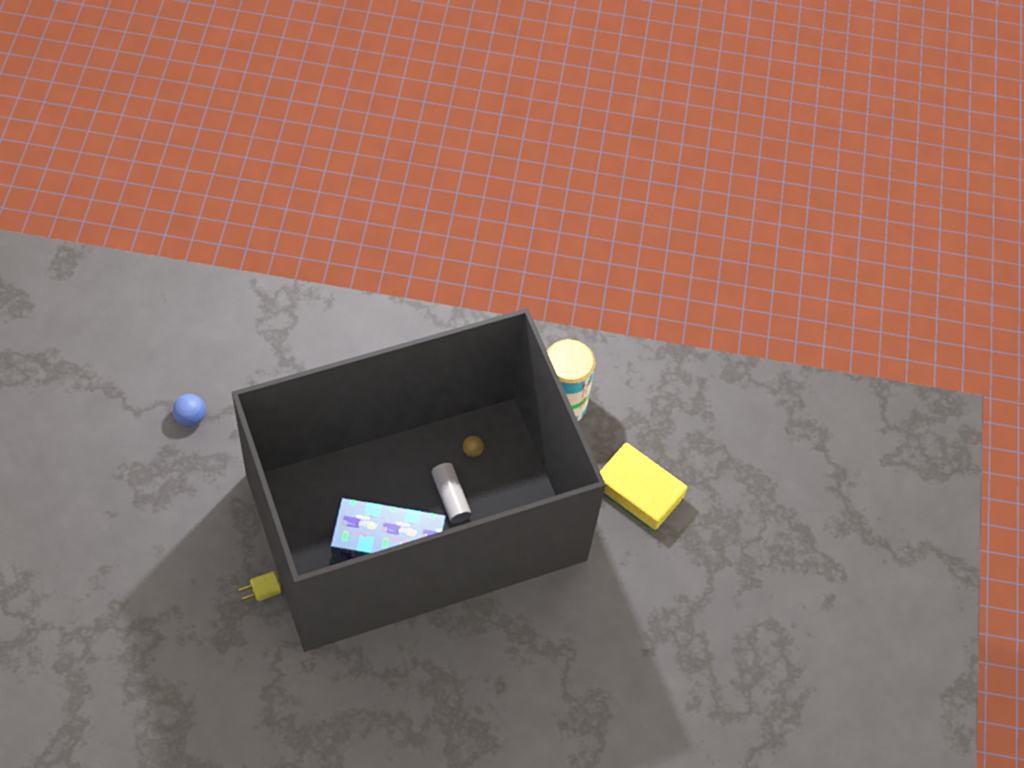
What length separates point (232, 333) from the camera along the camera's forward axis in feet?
7.474

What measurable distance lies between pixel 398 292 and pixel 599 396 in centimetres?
103.9

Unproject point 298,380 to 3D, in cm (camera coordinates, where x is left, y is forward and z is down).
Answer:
(25.8, 200.4, -0.4)

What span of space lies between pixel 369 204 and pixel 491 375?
1235 mm

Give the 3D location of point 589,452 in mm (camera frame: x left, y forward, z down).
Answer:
(-92, 1970, 81)

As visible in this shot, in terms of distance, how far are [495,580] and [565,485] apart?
0.494ft

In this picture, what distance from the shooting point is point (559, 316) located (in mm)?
3220

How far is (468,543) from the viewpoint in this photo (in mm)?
1950

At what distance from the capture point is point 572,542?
206.7cm

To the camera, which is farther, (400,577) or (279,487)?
(279,487)

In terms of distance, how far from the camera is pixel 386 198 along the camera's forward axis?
3336 mm

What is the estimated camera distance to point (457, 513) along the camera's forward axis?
212.8 cm

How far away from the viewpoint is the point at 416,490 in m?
2.172

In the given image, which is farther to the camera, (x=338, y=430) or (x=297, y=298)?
(x=297, y=298)

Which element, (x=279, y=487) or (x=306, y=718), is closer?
(x=306, y=718)

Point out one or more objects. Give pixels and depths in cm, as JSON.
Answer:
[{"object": "sponge", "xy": [641, 487], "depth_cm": 215.8}, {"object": "cylinder", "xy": [451, 493], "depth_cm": 214.1}]

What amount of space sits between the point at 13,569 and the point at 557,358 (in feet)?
2.424

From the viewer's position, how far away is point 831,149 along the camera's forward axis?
346.8 centimetres
